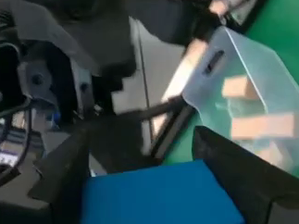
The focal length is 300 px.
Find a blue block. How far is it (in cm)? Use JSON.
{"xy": [157, 203], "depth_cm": 7.6}
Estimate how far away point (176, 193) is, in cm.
7.9
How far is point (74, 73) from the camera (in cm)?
18.4
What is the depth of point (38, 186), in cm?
6.4
